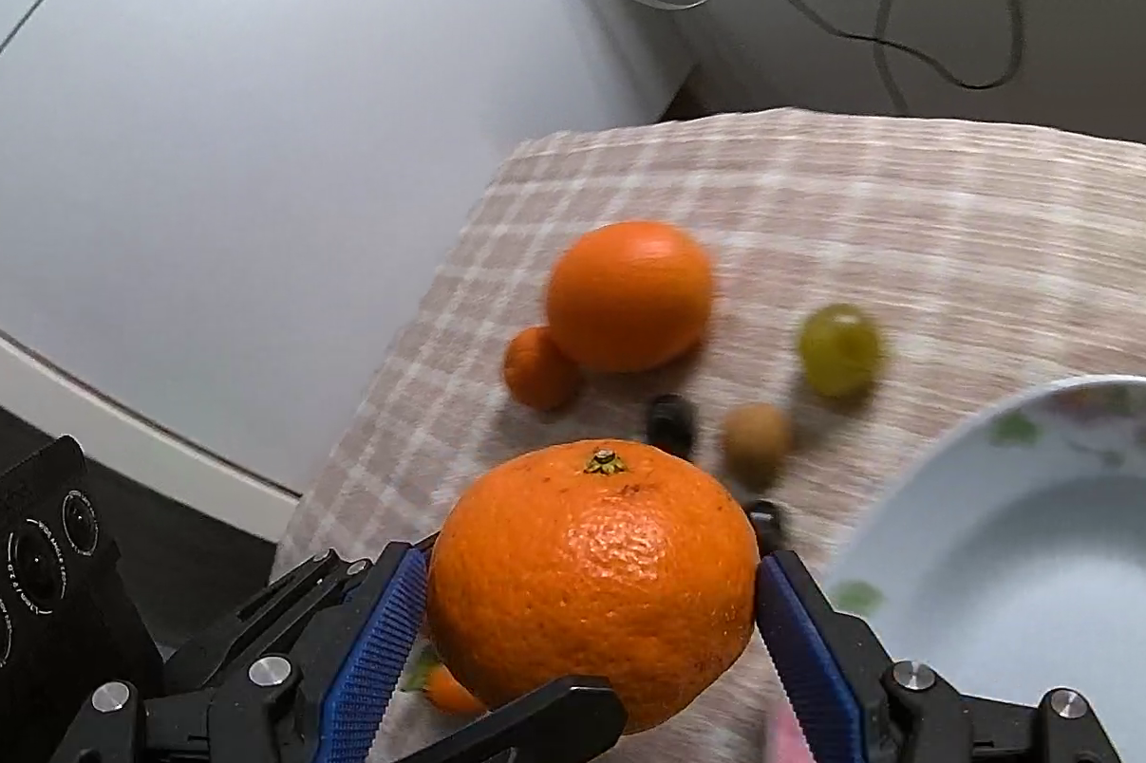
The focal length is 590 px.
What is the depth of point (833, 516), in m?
0.186
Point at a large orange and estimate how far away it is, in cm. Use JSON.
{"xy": [595, 581], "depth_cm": 10.2}
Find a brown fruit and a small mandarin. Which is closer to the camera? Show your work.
Brown fruit: at (757, 434), depth ≈ 19.7 cm
Small mandarin: at (540, 367), depth ≈ 27.0 cm
Compare the depths: 19.7 < 27.0
Closer: brown fruit
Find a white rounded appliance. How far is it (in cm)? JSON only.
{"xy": [201, 73], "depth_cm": 29.0}
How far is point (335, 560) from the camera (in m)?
0.175
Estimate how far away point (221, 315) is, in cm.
35.3
